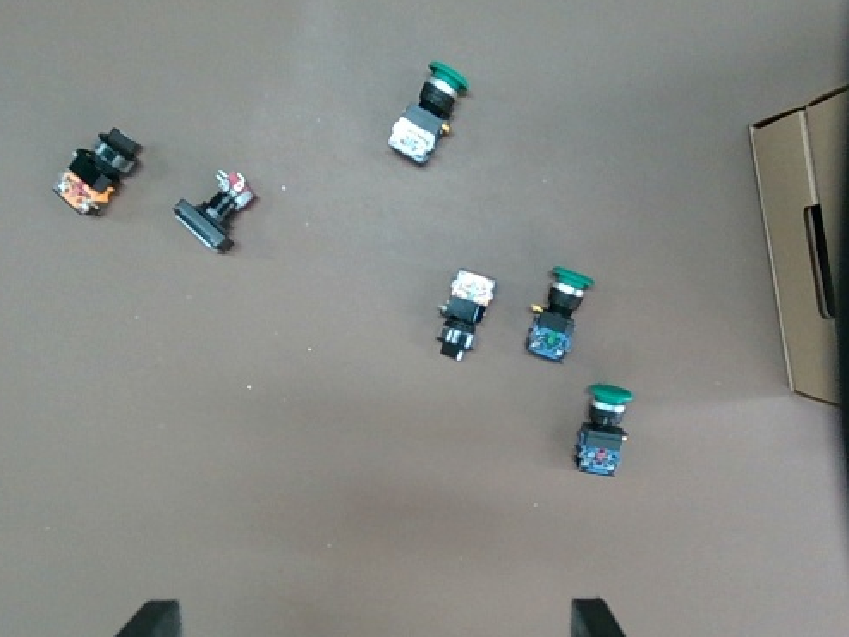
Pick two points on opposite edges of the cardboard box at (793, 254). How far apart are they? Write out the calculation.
Physical size ≈ 23.7 cm
Edges: (789, 382), (799, 109)
Apparent size = sqrt((799 - 789)^2 + (382 - 109)^2) = 273 px
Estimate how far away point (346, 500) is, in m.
0.636
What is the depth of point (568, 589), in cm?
64.3
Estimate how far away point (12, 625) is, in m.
0.669
